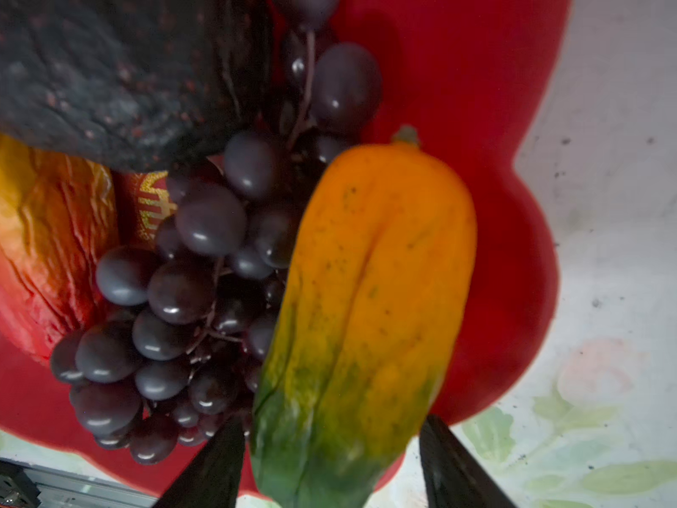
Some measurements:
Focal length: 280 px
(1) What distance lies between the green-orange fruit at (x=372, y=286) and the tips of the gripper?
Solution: Around 57 mm to the green-orange fruit at (x=372, y=286).
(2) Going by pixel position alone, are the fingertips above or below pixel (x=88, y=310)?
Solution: In the image, the fingertips are below pixel (x=88, y=310).
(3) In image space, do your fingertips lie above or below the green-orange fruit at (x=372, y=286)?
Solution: In the photo, the fingertips are below the green-orange fruit at (x=372, y=286).
